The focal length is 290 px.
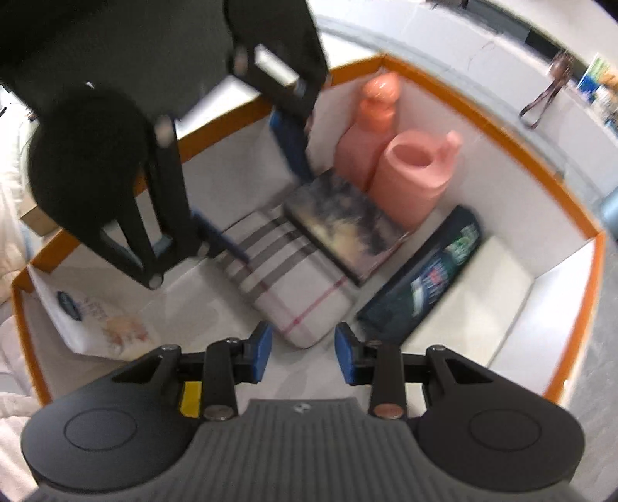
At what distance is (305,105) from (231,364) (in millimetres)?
142

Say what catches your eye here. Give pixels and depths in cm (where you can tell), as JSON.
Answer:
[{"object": "white printed pouch", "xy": [96, 313]}, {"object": "pink pump bottle", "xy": [370, 127], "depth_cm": 20.1}, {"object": "spout", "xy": [450, 149], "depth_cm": 17.6}, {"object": "dark bottle", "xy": [429, 274], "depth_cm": 19.3}, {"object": "picture-covered box", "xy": [343, 222], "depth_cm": 22.1}, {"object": "flat white box", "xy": [483, 305], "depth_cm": 19.2}]

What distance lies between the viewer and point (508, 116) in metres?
1.044

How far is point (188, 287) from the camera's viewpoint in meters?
0.213

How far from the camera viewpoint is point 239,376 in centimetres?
9.0

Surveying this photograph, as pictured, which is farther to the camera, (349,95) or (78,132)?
(349,95)

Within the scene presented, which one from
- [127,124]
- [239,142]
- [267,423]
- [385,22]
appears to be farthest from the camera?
[385,22]

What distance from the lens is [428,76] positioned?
0.550ft

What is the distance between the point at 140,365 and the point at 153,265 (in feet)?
0.209

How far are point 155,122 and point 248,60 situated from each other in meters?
0.051

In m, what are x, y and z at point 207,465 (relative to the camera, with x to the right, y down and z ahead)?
(-0.016, 0.034, 0.036)

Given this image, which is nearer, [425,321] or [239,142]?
[239,142]

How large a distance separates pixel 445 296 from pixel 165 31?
227mm

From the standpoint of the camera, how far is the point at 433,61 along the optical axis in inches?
47.65

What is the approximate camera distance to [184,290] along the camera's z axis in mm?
212

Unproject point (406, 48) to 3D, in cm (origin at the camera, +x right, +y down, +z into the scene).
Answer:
(58.2, -122.3, 125.9)

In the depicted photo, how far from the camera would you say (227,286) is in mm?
215

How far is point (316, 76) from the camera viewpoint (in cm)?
15.0
